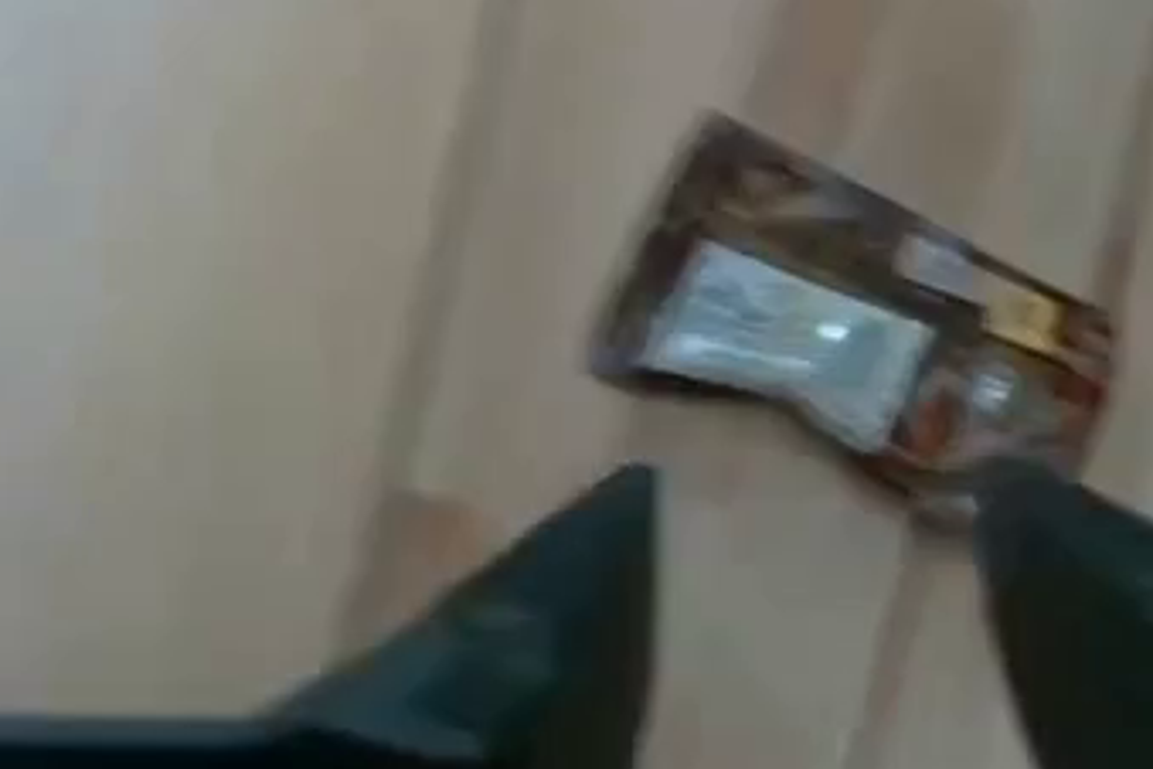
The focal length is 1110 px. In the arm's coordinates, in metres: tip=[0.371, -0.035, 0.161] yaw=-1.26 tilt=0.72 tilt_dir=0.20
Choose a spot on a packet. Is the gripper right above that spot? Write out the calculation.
Packet: pixel (855, 341)
Where the gripper would land: (683, 644)
Offset right in the picture ≈ 0.045 m
Offset up in the picture ≈ 0.077 m
Picture right, in the arm's axes = (cos(yaw), sin(yaw)) = (cos(-1.26), sin(-1.26)) = (0.306, -0.952)
Picture up, in the arm's axes = (-sin(yaw), cos(yaw)) = (0.952, 0.306)
Move = offset right * picture right + offset up * picture up = 0.045 * (0.306, -0.952) + 0.077 * (0.952, 0.306) = (0.087, -0.019) m
New position = tip + move = (0.371, -0.035) + (0.087, -0.019) = (0.458, -0.054) m
Distance to move = sqrt(0.087^2 + (-0.019)^2) = 0.089 m
Lined up (within 0.02 m)? 0.089 >= 0.02, so no
